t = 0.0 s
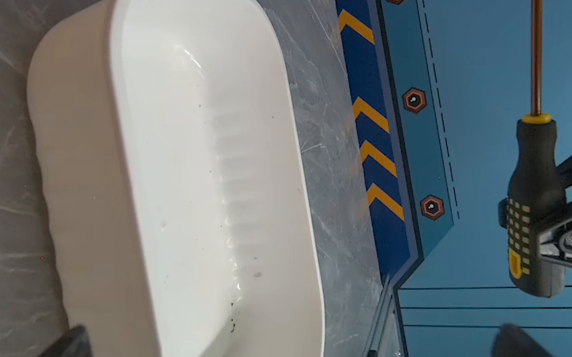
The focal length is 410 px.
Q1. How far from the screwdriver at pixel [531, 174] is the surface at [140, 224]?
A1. 19.4 centimeters

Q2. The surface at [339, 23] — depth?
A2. 79.0 centimeters

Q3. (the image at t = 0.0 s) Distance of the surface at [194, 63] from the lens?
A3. 29.3 centimeters

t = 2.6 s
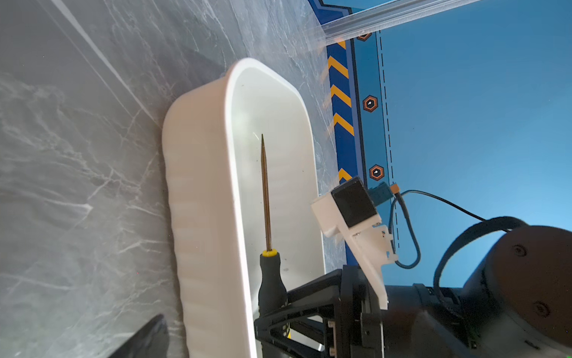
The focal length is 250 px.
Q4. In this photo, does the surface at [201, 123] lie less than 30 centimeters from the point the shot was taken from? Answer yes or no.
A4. yes

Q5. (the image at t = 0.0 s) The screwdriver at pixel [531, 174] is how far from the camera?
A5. 21.7 centimeters

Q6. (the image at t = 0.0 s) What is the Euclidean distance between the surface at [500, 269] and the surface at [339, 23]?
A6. 54.4 centimeters

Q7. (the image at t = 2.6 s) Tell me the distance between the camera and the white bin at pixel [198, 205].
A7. 15.6 centimeters

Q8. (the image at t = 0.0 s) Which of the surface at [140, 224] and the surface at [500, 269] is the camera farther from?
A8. the surface at [500, 269]

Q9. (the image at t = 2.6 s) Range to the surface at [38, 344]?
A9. 11.1 centimeters

